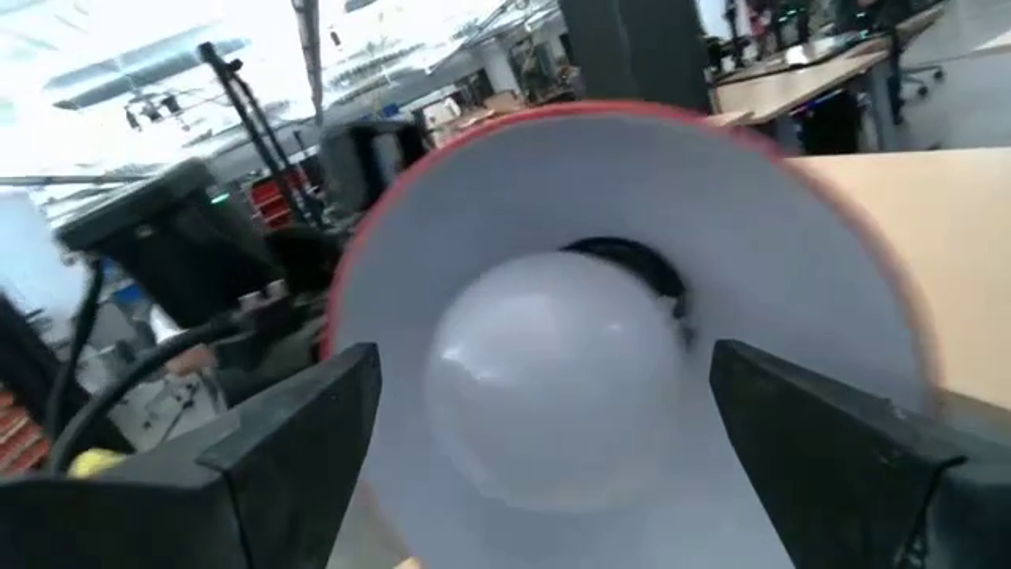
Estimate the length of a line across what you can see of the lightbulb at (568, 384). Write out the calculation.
True size ≈ 5.8 cm
Edges: (432, 348), (664, 410)
Apparent size = √((664 − 432)² + (410 − 348)²) = 240 px
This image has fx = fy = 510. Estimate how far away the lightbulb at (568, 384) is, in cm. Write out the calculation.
Distance = focal length × true size ÷ apparent size = 510 × 5.8 ÷ 240 = 12.3 cm
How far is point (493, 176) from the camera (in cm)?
12.0
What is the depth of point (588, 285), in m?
0.126
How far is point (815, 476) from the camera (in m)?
0.078
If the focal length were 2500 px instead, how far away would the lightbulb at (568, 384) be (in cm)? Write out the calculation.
Distance = focal length × true size ÷ apparent size = 2500 × 5.8 ÷ 240 = 60.4 cm
